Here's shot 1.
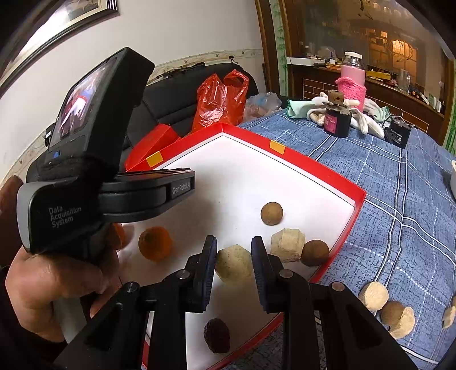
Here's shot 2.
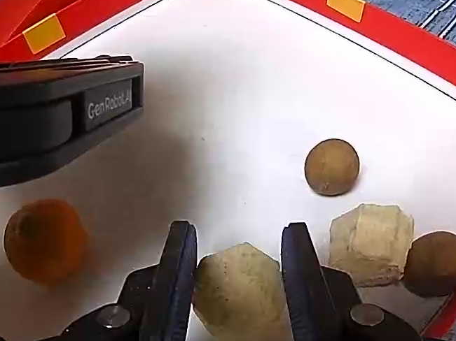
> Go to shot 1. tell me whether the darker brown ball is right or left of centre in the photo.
right
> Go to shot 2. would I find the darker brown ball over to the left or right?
right
